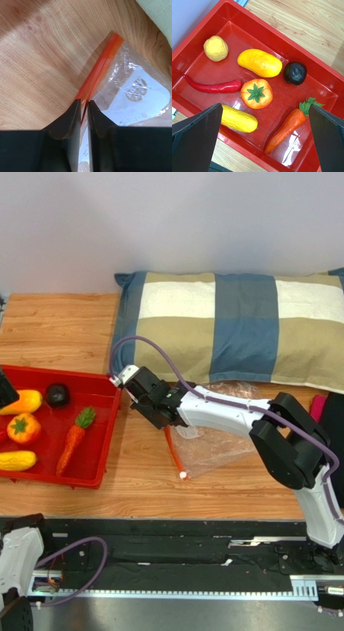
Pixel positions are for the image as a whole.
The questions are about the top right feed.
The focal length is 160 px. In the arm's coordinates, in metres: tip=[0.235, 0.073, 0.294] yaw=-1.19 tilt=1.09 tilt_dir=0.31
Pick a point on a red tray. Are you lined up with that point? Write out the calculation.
Red tray: at (185, 45)
Where the gripper would land if it went straight down: (252, 115)
Gap right in the picture ≈ -0.164 m
Gap up in the picture ≈ 0.158 m
Picture right, in the arm's axes = (cos(yaw), sin(yaw)) = (cos(-1.19), sin(-1.19)) = (0.372, -0.928)
Picture up, in the arm's axes = (-sin(yaw), cos(yaw)) = (0.928, 0.372)
Move = gap right × picture right + gap up × picture up = -0.164 × (0.372, -0.928) + 0.158 × (0.928, 0.372) = (0.086, 0.211) m
Target = tip + move = (0.235, 0.073) + (0.086, 0.211) = (0.321, 0.284) m
Length of the move = √(0.086² + 0.211²) = 0.228 m
Lined up (within 0.02 m)? 0.228 ≥ 0.02, so no
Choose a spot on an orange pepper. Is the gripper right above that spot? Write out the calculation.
Orange pepper: at (256, 94)
Where the gripper would land if it went straight down: (252, 115)
Gap right in the picture ≈ 0.007 m
Gap up in the picture ≈ 0.050 m
Picture right, in the arm's axes = (cos(yaw), sin(yaw)) = (cos(-1.19), sin(-1.19)) = (0.372, -0.928)
Picture up, in the arm's axes = (-sin(yaw), cos(yaw)) = (0.928, 0.372)
Move = gap right × picture right + gap up × picture up = 0.007 × (0.372, -0.928) + 0.050 × (0.928, 0.372) = (0.049, 0.012) m
Target = tip + move = (0.235, 0.073) + (0.049, 0.012) = (0.284, 0.085) m
Length of the move = √(0.049² + 0.012²) = 0.050 m
Lined up (within 0.02 m)? 0.050 ≥ 0.02, so no
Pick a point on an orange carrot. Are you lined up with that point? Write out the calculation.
Orange carrot: at (289, 125)
Where the gripper would land if it went straight down: (252, 115)
Gap right in the picture ≈ 0.095 m
Gap up in the picture ≈ -0.024 m
Picture right, in the arm's axes = (cos(yaw), sin(yaw)) = (cos(-1.19), sin(-1.19)) = (0.372, -0.928)
Picture up, in the arm's axes = (-sin(yaw), cos(yaw)) = (0.928, 0.372)
Move = gap right × picture right + gap up × picture up = 0.095 × (0.372, -0.928) + (-0.024) × (0.928, 0.372) = (0.013, -0.097) m
Target = tip + move = (0.235, 0.073) + (0.013, -0.097) = (0.248, -0.024) m
Length of the move = √(0.013² + (-0.097)²) = 0.098 m
Lined up (within 0.02 m)? 0.098 ≥ 0.02, so no
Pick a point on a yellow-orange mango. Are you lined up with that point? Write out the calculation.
Yellow-orange mango: at (259, 62)
Where the gripper would land if it went straight down: (252, 115)
Gap right in the picture ≈ 0.013 m
Gap up in the picture ≈ 0.133 m
Picture right, in the arm's axes = (cos(yaw), sin(yaw)) = (cos(-1.19), sin(-1.19)) = (0.372, -0.928)
Picture up, in the arm's axes = (-sin(yaw), cos(yaw)) = (0.928, 0.372)
Move = gap right × picture right + gap up × picture up = 0.013 × (0.372, -0.928) + 0.133 × (0.928, 0.372) = (0.128, 0.037) m
Target = tip + move = (0.235, 0.073) + (0.128, 0.037) = (0.363, 0.110) m
Length of the move = √(0.128² + 0.037²) = 0.133 m
Lined up (within 0.02 m)? 0.133 ≥ 0.02, so no
